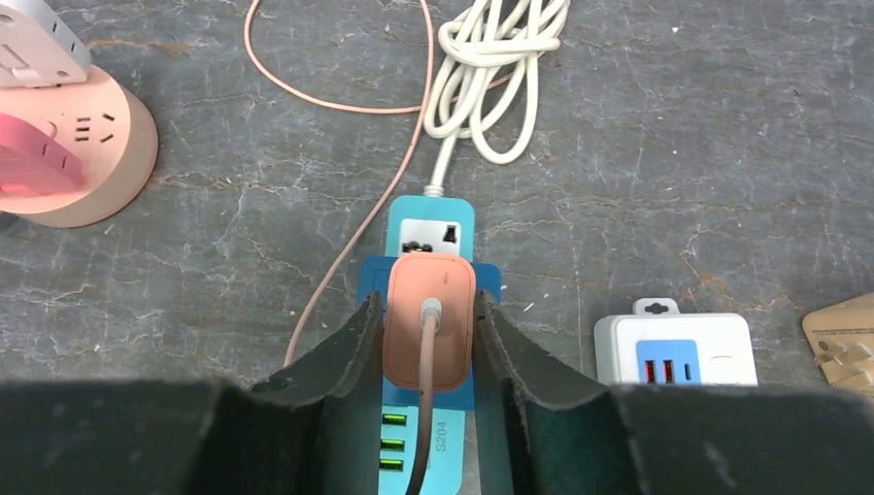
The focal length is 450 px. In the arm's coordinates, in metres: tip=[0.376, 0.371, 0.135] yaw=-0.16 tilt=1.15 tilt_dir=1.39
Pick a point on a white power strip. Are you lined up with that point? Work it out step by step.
White power strip: pixel (660, 345)
Going straight down, the gripper lands at: (430, 299)
Offset right in the image ≈ 0.126 m
Offset up in the image ≈ -0.011 m
Image right, in the arm's axes = (cos(yaw), sin(yaw)) = (cos(-0.16), sin(-0.16)) = (0.987, -0.159)
Image up, in the arm's axes = (-sin(yaw), cos(yaw)) = (0.159, 0.987)
Move = offset right · image right + offset up · image up = 0.126 · (0.987, -0.159) + (-0.011) · (0.159, 0.987) = (0.123, -0.031) m
Goal = tip + move = (0.376, 0.371) + (0.123, -0.031) = (0.499, 0.340) m
Length of the move = √(0.123² + (-0.031)²) = 0.127 m
Lined up (within 0.02 m)? 0.127 ≥ 0.02, so no
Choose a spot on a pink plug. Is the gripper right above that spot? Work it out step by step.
Pink plug: pixel (40, 169)
Going straight down, the gripper lands at: (430, 299)
Offset right in the image ≈ -0.195 m
Offset up in the image ≈ 0.074 m
Image right, in the arm's axes = (cos(yaw), sin(yaw)) = (cos(-0.16), sin(-0.16)) = (0.987, -0.159)
Image up, in the arm's axes = (-sin(yaw), cos(yaw)) = (0.159, 0.987)
Move = offset right · image right + offset up · image up = -0.195 · (0.987, -0.159) + 0.074 · (0.159, 0.987) = (-0.181, 0.104) m
Goal = tip + move = (0.376, 0.371) + (-0.181, 0.104) = (0.195, 0.475) m
Length of the move = √((-0.181)² + 0.104²) = 0.209 m
Lined up (within 0.02 m)? 0.209 ≥ 0.02, so no
